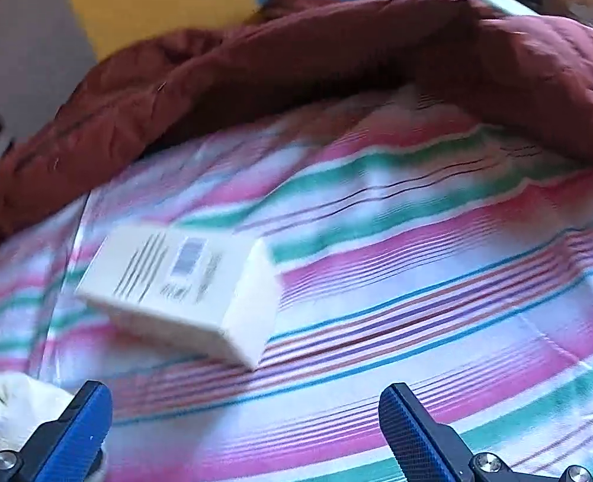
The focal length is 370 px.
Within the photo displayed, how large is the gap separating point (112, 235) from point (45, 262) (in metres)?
0.165

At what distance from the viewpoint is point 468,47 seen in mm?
205

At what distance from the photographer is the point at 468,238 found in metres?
0.199

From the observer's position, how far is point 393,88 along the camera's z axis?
288 millimetres

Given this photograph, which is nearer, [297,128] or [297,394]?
[297,394]

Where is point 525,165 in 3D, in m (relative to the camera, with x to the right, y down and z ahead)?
(0.164, -0.057, 0.218)

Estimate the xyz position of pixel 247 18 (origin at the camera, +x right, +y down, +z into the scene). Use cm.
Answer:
(-8.5, -47.5, 66.7)

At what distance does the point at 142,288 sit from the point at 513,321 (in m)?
0.190

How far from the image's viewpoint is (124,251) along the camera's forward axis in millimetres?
180

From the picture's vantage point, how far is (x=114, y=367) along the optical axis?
7.66 inches

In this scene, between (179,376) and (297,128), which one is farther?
(297,128)

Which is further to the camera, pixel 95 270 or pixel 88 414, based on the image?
pixel 95 270

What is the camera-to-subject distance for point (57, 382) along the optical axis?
0.192 m

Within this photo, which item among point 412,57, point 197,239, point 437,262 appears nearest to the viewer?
point 197,239

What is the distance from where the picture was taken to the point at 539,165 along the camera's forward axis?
215 mm

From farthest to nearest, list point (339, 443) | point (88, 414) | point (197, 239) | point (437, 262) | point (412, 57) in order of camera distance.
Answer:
1. point (412, 57)
2. point (437, 262)
3. point (197, 239)
4. point (339, 443)
5. point (88, 414)

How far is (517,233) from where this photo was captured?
0.192 metres

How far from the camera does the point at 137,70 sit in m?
0.370

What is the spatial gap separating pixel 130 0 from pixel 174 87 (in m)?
0.551

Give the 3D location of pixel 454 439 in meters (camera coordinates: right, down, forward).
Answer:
(0.044, 0.050, 0.080)

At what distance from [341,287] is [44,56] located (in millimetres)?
899

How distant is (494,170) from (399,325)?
13.3cm

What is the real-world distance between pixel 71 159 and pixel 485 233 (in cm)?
33.8
